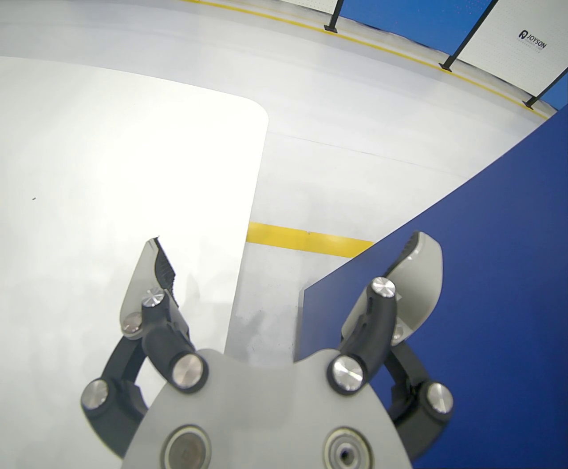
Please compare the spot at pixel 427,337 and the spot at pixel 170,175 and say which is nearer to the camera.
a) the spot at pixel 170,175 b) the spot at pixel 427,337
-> b)
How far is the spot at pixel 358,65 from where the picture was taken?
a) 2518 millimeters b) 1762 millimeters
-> b)
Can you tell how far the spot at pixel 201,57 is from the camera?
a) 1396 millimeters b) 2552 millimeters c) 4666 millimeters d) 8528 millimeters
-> a)
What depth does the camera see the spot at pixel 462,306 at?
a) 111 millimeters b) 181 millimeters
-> b)
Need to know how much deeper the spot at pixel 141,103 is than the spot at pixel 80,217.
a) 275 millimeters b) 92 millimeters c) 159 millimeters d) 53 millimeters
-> b)
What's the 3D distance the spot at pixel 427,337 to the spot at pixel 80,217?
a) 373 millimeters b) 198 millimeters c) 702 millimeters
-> a)
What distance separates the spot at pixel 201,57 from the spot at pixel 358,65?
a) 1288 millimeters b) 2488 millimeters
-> a)
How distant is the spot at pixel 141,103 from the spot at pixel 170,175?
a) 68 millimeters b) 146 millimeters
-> b)
